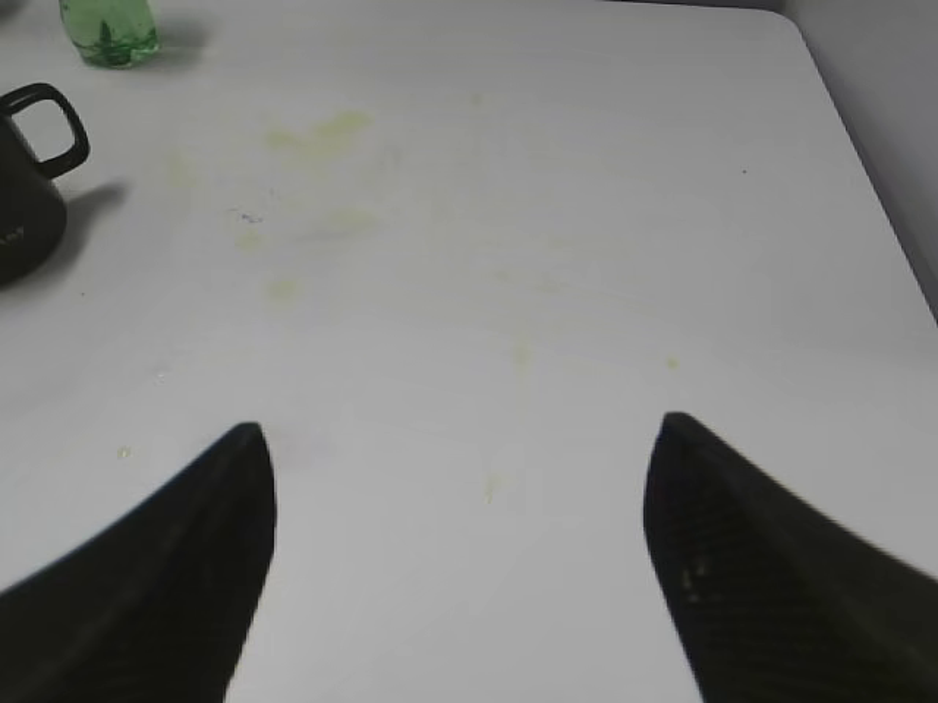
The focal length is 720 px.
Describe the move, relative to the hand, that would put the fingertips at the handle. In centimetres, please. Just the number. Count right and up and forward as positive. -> [-22.4, 2.5, 30.9]
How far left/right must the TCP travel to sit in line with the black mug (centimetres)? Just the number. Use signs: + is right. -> -22.7
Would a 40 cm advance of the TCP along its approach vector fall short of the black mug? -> no
